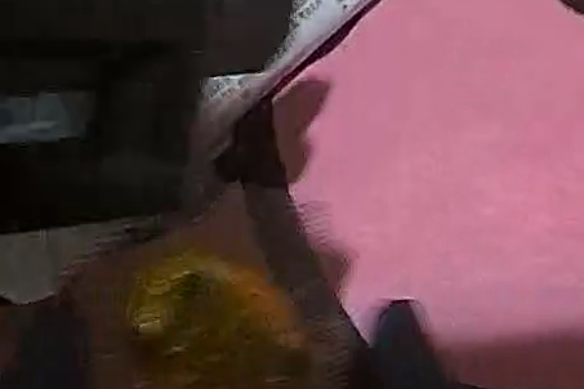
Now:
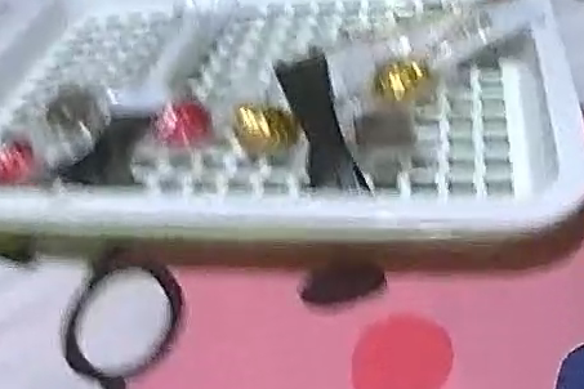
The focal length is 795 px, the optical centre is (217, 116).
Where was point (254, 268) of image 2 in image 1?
out of view
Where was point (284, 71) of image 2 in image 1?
out of view
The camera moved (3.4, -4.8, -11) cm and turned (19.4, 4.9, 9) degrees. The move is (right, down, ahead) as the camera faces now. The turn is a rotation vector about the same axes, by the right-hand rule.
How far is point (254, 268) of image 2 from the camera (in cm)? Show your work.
In image 1: out of view, so can't triangulate
Estimated depth ≈ 30.9 cm
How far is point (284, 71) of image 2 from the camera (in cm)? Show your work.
In image 1: out of view, so can't triangulate
Estimated depth ≈ 38.0 cm
